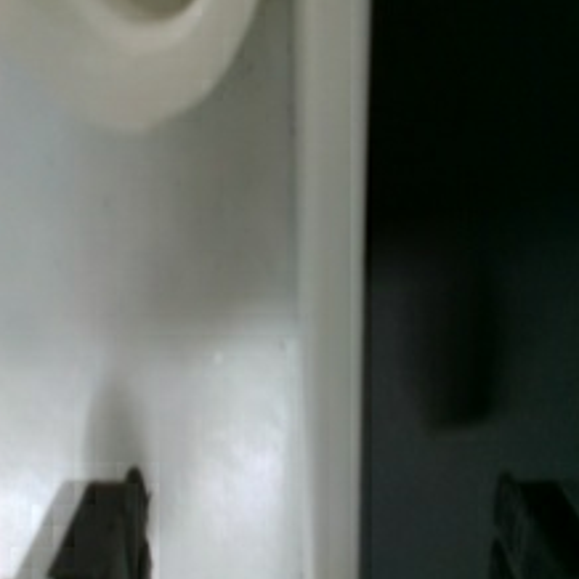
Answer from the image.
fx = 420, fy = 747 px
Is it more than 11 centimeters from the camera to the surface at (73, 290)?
no
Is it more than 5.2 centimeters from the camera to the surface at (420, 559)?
yes
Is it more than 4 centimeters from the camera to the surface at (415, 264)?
yes
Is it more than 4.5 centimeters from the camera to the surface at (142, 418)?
yes
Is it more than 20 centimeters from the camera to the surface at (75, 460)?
no
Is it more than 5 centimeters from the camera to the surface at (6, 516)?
yes
